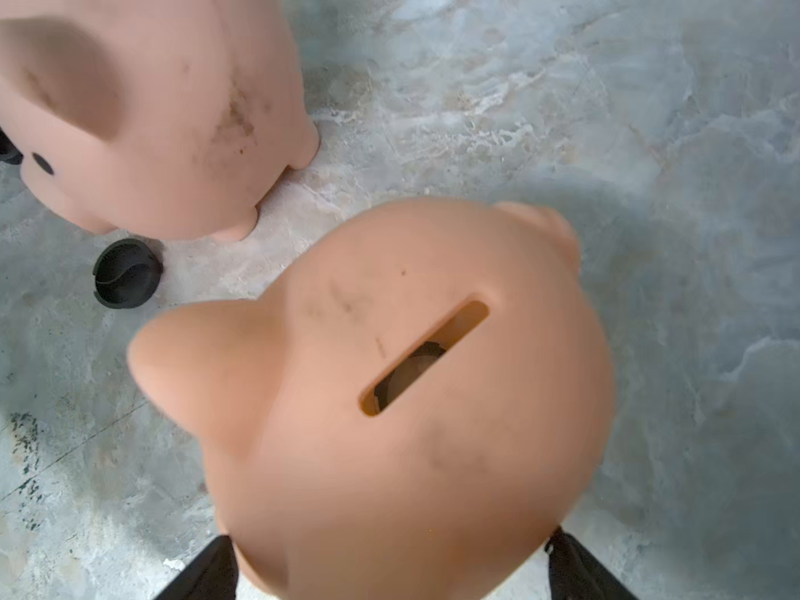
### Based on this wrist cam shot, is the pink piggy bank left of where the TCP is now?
yes

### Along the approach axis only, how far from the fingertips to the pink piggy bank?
Looks like 74 millimeters.

